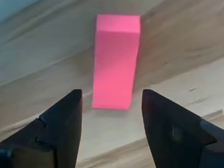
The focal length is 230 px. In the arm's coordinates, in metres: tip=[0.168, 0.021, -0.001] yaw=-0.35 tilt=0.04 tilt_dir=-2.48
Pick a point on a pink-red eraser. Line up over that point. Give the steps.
Pink-red eraser: at (116, 61)
Where the gripper would land: (114, 88)
Offset right in the image: about 0.000 m
Offset up in the image: about 0.016 m
Image right, in the arm's axes = (cos(yaw), sin(yaw)) = (cos(-0.35), sin(-0.35)) = (0.939, -0.343)
Image up, in the arm's axes = (-sin(yaw), cos(yaw)) = (0.343, 0.939)
Move = offset right * image right + offset up * image up = 0.000 * (0.939, -0.343) + 0.016 * (0.343, 0.939) = (0.005, 0.015) m
Target = tip + move = (0.168, 0.021) + (0.005, 0.015) = (0.173, 0.036) m
Distance to move = sqrt(0.005^2 + 0.015^2) = 0.016 m
Lined up before moving (within 0.02 m)? 0.016 < 0.02, so yes
